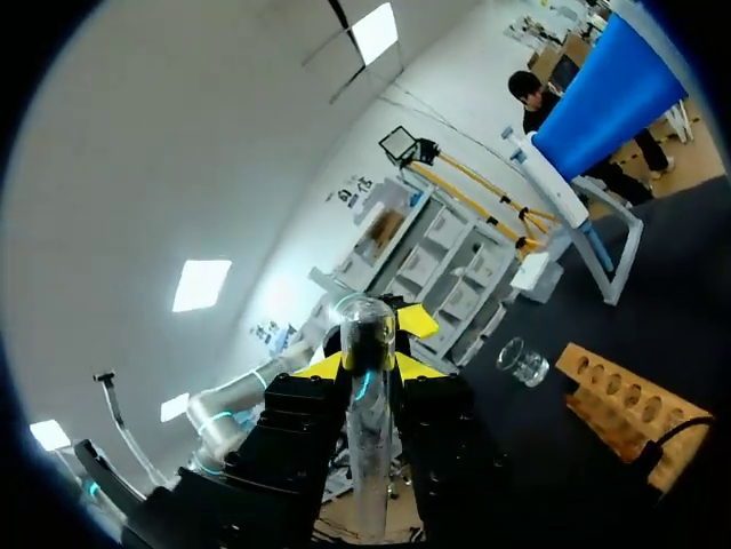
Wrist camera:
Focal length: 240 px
nearer item, the point at (556, 319) vs the point at (320, 325): The point at (556, 319).
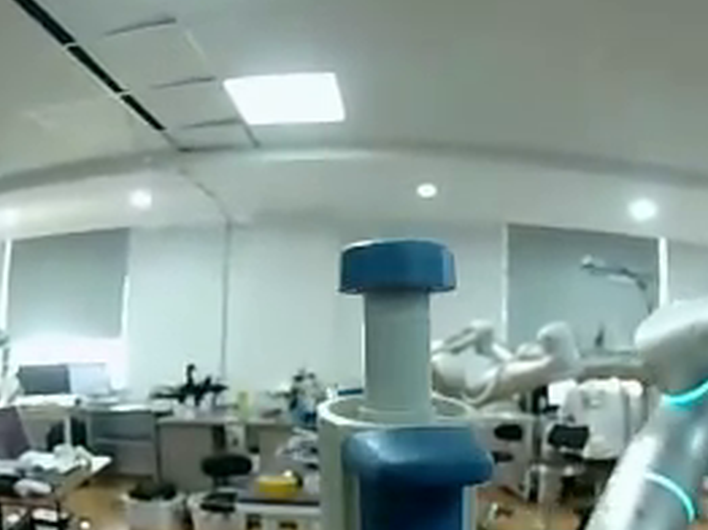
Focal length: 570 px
nearer item, the point at (190, 469) vs the point at (212, 507): The point at (212, 507).
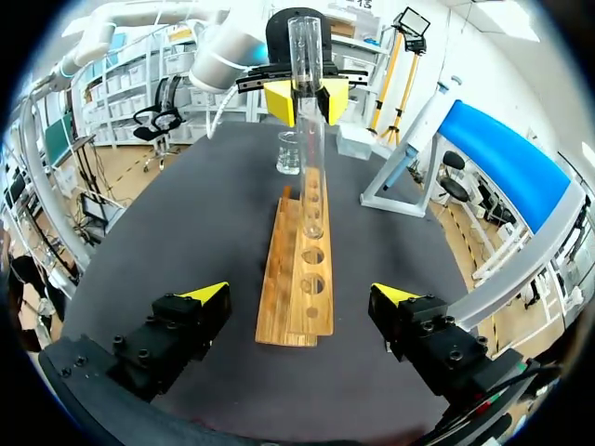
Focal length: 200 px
nearer item, the point at (425, 120) vs the point at (465, 263): The point at (425, 120).
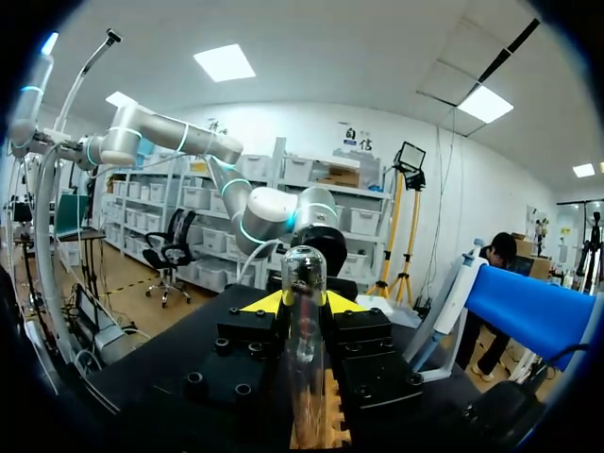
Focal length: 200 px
nearer item, the point at (418, 71) vs the point at (406, 184): The point at (418, 71).
